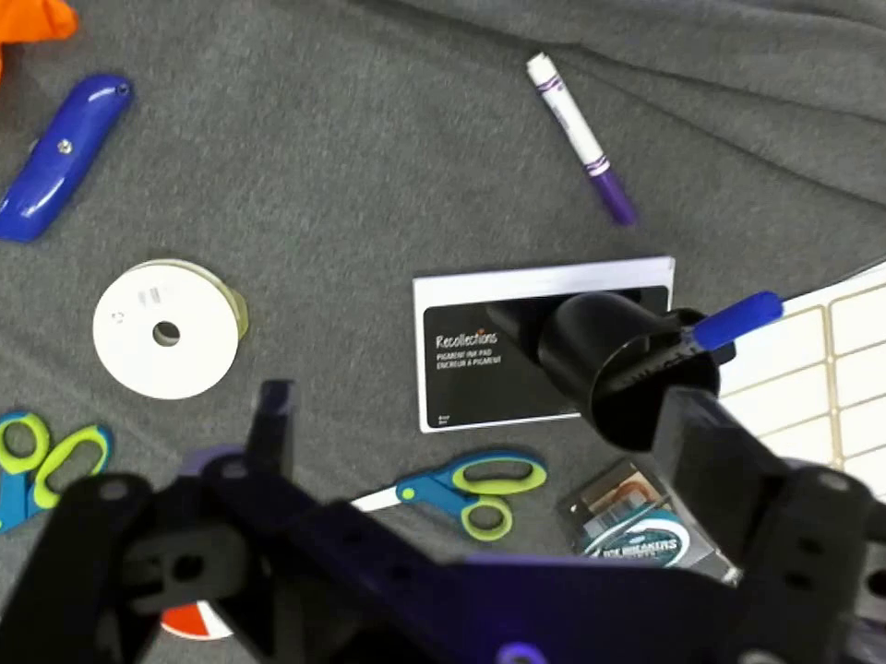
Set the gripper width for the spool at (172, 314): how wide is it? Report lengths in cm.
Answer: Something like 10.0 cm.
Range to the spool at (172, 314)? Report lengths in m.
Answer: It's 0.475 m away.
